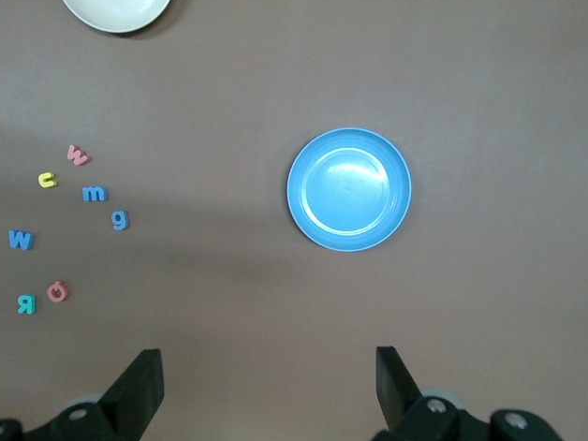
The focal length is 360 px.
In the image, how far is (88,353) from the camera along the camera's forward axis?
66.0 cm

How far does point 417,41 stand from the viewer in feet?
1.86

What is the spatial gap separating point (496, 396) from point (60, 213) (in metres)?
0.83

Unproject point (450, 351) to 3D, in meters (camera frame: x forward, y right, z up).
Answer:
(0.628, 0.274, -0.229)

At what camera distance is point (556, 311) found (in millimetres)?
612

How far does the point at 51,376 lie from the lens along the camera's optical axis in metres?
0.67

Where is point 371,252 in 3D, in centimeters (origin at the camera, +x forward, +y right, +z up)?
(61.3, 13.1, -5.4)

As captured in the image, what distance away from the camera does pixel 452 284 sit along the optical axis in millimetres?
614

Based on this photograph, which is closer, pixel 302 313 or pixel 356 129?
pixel 356 129

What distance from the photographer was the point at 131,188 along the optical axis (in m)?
0.62

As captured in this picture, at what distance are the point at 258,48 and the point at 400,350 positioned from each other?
1.847 feet

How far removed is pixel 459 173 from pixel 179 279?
0.51 metres

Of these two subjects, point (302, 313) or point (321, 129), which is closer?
point (321, 129)

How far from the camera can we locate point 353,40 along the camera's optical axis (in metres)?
0.57

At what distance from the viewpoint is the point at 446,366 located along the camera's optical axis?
24.89 inches

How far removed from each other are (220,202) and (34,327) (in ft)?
1.38

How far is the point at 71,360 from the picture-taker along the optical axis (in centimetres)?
66.4

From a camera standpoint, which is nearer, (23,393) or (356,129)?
(356,129)

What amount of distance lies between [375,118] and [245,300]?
1.236 ft

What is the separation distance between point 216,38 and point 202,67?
5.1 cm

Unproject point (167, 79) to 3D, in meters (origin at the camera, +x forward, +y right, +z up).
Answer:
(0.592, -0.208, 0.232)
